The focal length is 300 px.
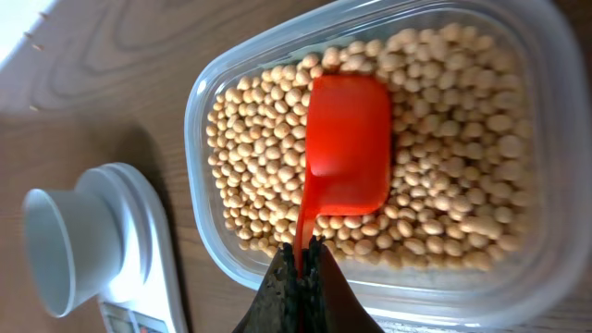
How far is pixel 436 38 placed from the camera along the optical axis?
11.1 centimetres

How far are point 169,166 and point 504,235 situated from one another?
0.277 meters

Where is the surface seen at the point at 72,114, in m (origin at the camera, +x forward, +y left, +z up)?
(0.414, 0.307, 0.071)

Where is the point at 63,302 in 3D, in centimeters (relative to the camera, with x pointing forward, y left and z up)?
(28.9, 22.3, -13.3)

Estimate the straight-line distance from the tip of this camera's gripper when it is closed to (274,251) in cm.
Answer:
6.0

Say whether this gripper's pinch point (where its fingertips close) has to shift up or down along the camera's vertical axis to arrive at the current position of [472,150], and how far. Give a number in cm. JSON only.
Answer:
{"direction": "up", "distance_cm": 4.0}

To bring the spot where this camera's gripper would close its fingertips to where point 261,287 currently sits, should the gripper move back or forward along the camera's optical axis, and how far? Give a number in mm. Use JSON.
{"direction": "back", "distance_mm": 19}

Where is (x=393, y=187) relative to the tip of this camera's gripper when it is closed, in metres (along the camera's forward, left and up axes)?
(0.031, -0.042, 0.025)

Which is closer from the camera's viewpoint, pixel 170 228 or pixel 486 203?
pixel 486 203

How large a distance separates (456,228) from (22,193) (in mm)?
744

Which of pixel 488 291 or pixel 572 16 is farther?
pixel 572 16

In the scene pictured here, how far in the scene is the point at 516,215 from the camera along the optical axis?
0.100 m

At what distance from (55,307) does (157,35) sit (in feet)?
0.915

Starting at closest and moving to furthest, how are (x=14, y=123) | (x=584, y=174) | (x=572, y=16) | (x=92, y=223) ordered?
(x=584, y=174)
(x=572, y=16)
(x=92, y=223)
(x=14, y=123)

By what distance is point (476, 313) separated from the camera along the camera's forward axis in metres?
0.095

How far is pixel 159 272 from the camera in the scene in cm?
28.7

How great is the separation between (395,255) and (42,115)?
1.909ft

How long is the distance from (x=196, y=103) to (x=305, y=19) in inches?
2.85

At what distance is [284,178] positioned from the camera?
0.151 m

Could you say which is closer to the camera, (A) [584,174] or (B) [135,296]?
(A) [584,174]

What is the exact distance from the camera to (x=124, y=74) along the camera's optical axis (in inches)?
12.96

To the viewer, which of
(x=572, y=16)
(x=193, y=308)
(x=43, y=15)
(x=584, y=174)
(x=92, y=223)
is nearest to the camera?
(x=584, y=174)

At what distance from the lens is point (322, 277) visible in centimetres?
7.0

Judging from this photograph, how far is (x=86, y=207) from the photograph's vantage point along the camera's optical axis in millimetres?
271

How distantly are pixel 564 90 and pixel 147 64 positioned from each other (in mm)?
324

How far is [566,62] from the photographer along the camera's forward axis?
0.248 ft

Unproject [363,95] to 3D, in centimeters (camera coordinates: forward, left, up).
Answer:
(11.6, -2.7, 2.7)
